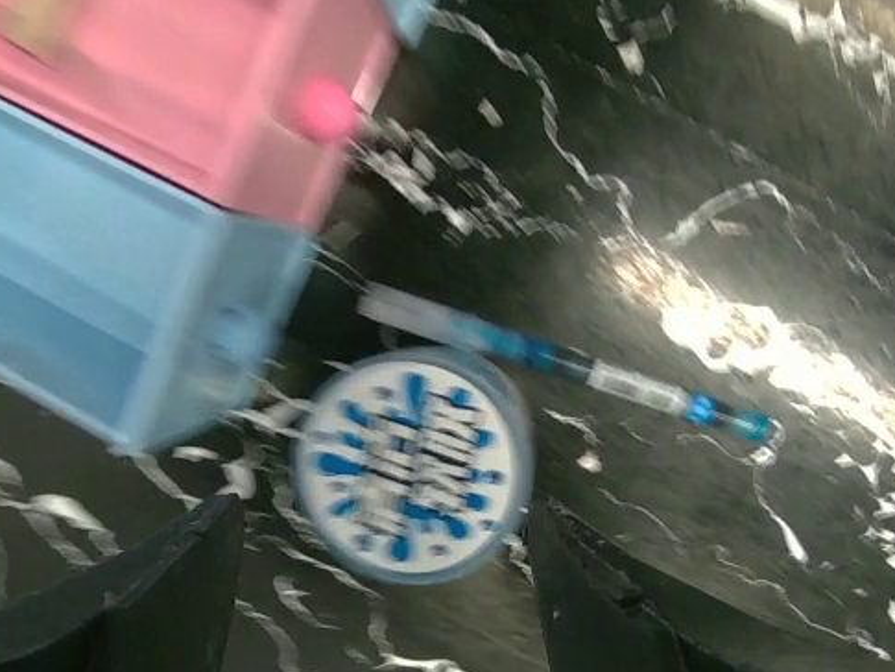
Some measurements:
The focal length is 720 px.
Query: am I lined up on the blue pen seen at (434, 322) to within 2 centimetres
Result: no
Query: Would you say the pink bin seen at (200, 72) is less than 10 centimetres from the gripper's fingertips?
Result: no
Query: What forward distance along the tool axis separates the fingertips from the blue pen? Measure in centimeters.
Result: ~10.6 centimetres
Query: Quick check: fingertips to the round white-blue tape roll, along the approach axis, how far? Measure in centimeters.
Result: ~3.6 centimetres
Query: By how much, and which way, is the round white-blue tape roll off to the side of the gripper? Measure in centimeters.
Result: 0.7 centimetres right
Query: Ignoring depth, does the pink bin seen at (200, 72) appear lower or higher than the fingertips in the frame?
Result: higher
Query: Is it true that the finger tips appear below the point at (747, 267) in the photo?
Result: yes
